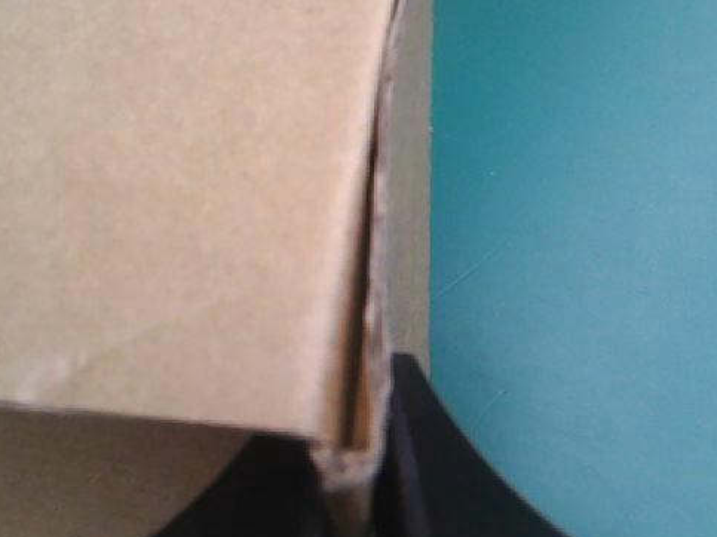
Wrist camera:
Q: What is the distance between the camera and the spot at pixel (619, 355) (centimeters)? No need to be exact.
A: 25 cm from the camera.
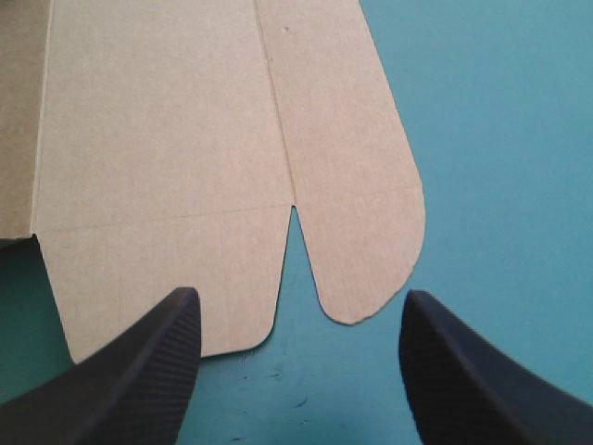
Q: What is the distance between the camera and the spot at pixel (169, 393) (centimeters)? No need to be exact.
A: 10 cm from the camera.
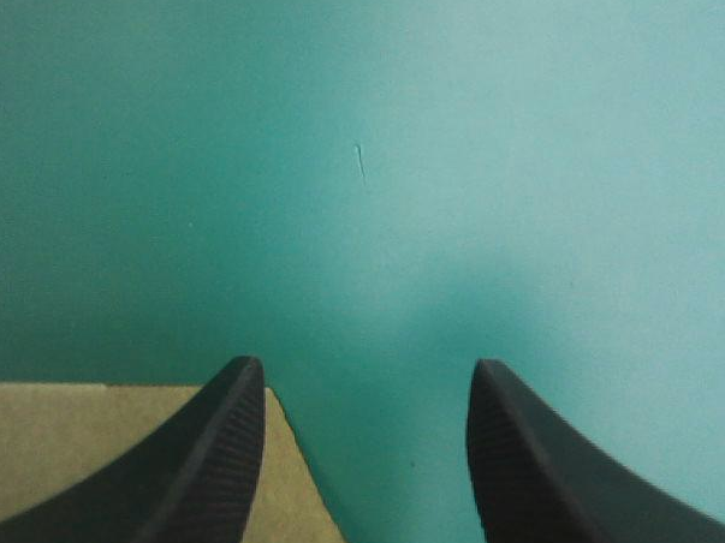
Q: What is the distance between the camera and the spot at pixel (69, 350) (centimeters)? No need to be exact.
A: 28 cm from the camera.
